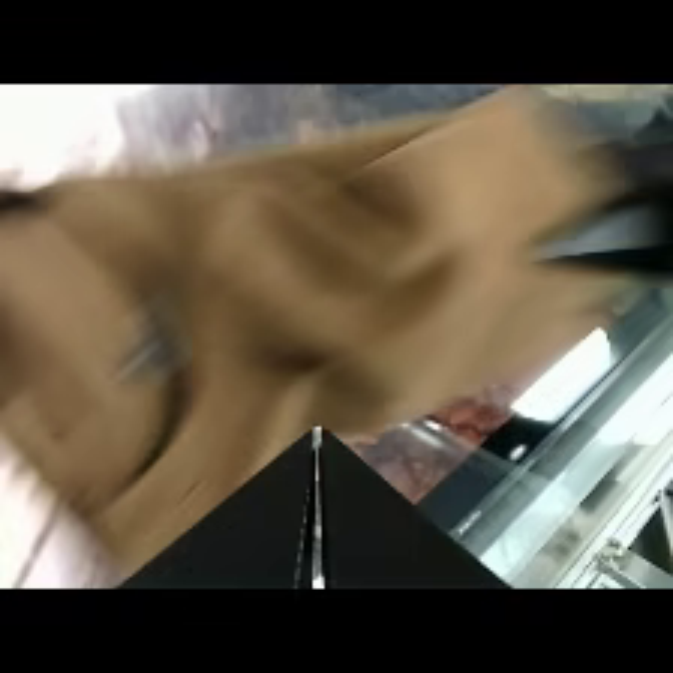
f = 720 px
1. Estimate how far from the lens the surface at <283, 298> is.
I'd estimate 44.9 centimetres.
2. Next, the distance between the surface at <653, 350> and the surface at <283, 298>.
Estimated: 49.2 centimetres.
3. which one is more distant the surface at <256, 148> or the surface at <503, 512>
The surface at <503, 512> is deeper.
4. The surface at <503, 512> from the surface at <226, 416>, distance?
Best guess: 29.6 centimetres.
